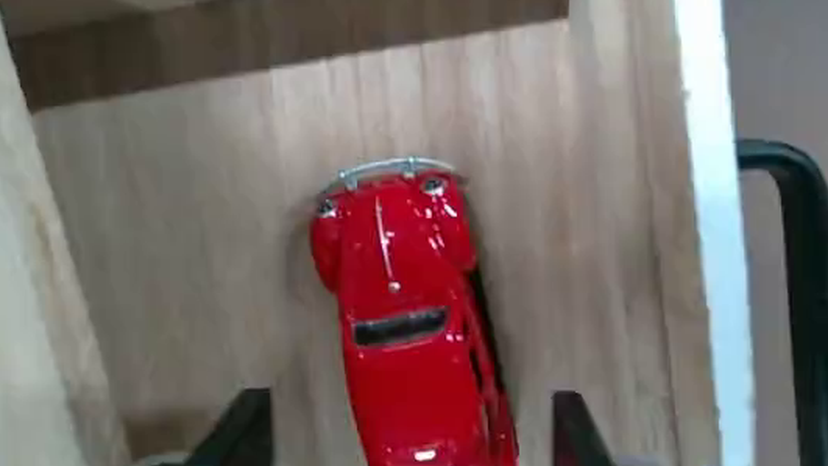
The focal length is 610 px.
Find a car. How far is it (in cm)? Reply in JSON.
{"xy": [390, 233], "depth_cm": 17.5}
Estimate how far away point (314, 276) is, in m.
0.20
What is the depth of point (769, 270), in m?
0.30
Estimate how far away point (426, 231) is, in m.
0.17
